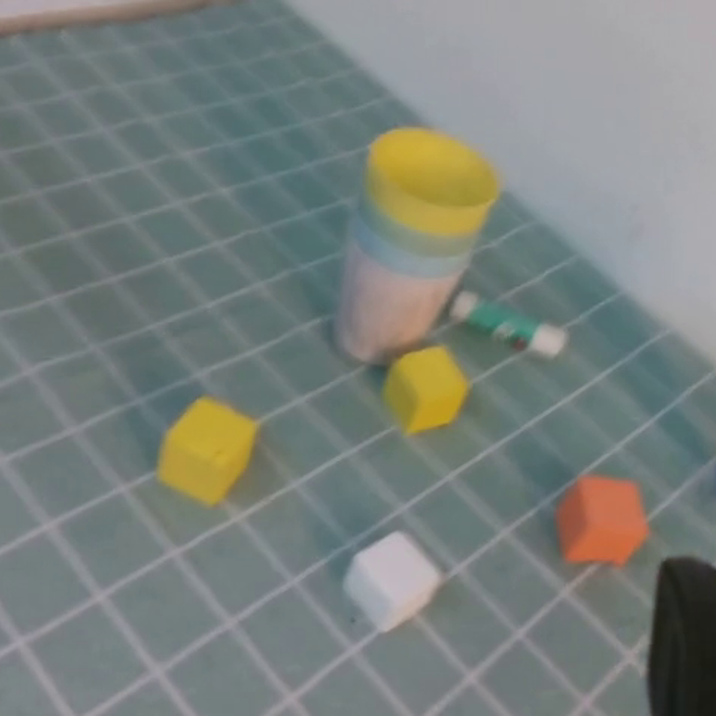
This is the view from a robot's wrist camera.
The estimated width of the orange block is five centimetres.
